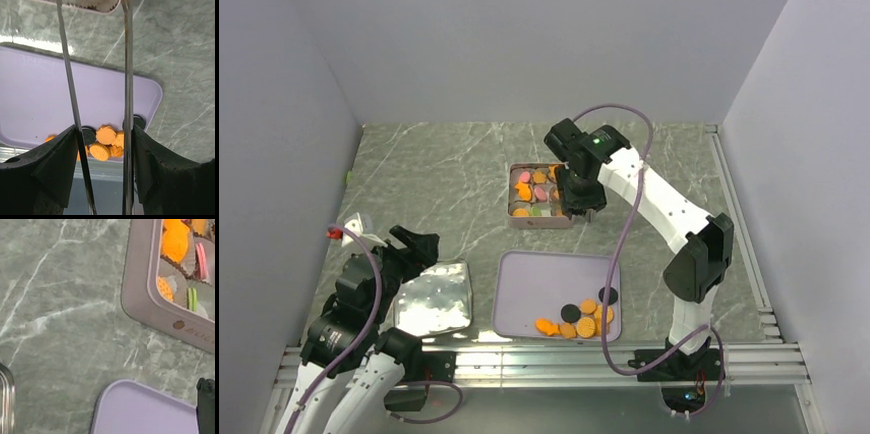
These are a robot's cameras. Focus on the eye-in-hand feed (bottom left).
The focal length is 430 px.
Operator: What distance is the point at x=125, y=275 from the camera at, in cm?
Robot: I'd estimate 47.2 cm.
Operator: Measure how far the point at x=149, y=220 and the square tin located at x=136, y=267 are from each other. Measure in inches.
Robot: My estimate is 2.3 in.
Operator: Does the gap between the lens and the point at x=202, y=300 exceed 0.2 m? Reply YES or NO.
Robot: YES
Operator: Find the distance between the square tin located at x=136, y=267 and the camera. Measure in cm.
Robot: Somewhere near 45.9 cm.
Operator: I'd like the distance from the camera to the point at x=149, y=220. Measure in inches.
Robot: Roughly 18.6 in.
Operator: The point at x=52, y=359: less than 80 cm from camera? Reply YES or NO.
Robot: YES
